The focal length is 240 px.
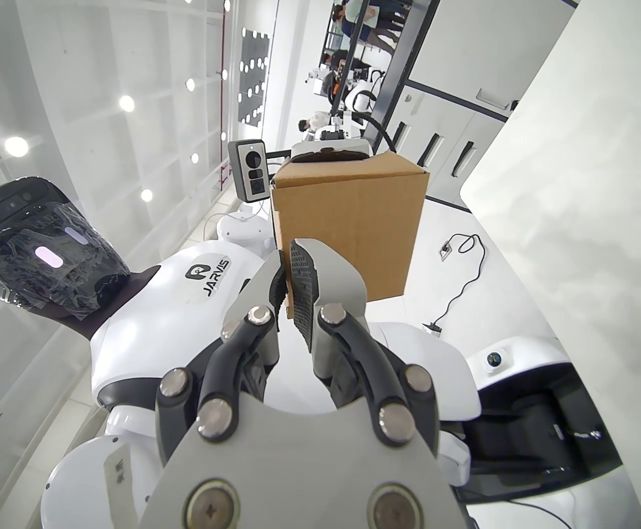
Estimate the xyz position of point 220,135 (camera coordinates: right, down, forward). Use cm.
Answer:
(-246.0, -319.8, 646.7)

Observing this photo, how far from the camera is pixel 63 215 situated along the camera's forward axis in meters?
0.351

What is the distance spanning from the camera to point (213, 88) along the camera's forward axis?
5.684m

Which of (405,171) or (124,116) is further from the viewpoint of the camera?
(124,116)

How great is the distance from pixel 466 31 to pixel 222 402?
3.562 feet

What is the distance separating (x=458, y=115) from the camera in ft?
2.761

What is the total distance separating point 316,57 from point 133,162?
455.5 cm

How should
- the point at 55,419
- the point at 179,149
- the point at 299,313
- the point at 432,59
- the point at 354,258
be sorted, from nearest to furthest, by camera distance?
the point at 299,313 → the point at 354,258 → the point at 432,59 → the point at 55,419 → the point at 179,149

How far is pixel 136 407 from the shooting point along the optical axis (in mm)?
276

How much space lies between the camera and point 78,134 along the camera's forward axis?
3133mm

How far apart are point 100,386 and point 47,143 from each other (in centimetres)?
423.9

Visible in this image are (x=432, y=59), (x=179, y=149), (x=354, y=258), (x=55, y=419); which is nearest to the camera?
(x=354, y=258)

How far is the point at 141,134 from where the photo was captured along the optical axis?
161.06 inches

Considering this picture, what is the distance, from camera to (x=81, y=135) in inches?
125.07

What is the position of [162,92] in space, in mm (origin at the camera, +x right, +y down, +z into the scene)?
(-2741, -2957, 4286)

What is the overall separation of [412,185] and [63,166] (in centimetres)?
459.5

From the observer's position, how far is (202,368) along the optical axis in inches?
3.02

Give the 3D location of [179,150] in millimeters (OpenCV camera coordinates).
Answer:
(-2814, -2193, 5063)

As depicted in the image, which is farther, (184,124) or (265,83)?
(265,83)

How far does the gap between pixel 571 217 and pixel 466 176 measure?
725 millimetres

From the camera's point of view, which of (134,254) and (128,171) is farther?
(134,254)

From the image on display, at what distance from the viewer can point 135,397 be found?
0.276m

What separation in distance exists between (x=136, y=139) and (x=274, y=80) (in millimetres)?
3636
